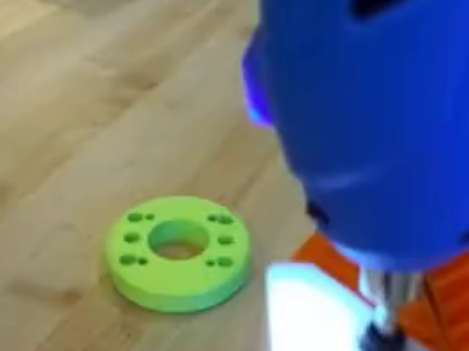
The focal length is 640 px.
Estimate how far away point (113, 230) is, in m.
0.397
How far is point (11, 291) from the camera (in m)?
0.380
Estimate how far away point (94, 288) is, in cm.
38.5
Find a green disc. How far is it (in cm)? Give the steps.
Pixel: (178, 240)
Edges: (106, 253), (249, 253)
Size in pixels = 249 - 106 = 143 px
Actual size ~ 8.5 cm
Depth = focal length * actual size / size in pixels = 640 * 8.5 / 143 = 38.0 cm
